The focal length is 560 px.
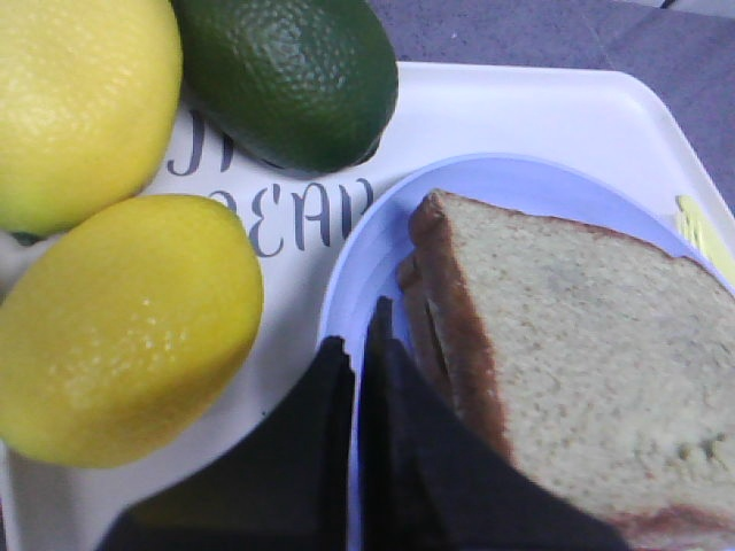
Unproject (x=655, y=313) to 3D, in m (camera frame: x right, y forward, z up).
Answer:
(0.098, 0.194, -0.022)

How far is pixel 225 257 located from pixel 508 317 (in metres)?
0.08

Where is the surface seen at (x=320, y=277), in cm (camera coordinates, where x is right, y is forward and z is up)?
(-1.8, 21.6, -1.0)

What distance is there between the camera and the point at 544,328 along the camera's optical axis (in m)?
0.17

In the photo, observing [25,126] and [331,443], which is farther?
[25,126]

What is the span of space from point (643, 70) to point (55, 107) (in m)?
0.41

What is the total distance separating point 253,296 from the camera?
0.15 metres

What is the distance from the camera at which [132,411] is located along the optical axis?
12.8 centimetres

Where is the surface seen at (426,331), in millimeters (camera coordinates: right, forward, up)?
(19, 186, -27)

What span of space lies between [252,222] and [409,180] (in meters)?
0.06

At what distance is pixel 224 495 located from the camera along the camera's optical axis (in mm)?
62

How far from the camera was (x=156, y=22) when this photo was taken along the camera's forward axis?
158 millimetres

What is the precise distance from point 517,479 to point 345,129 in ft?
0.48

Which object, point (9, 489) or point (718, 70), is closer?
point (9, 489)

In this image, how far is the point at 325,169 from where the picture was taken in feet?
0.69

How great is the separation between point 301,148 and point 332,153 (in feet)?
0.04

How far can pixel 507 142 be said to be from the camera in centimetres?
30.3

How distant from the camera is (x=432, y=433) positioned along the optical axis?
81 millimetres

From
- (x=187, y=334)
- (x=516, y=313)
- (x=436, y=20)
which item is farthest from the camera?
(x=436, y=20)

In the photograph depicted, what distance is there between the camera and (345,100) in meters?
0.19

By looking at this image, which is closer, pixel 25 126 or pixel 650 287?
pixel 25 126

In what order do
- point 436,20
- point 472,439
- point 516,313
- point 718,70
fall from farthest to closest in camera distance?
1. point 718,70
2. point 436,20
3. point 516,313
4. point 472,439

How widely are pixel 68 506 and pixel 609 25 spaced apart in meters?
0.45
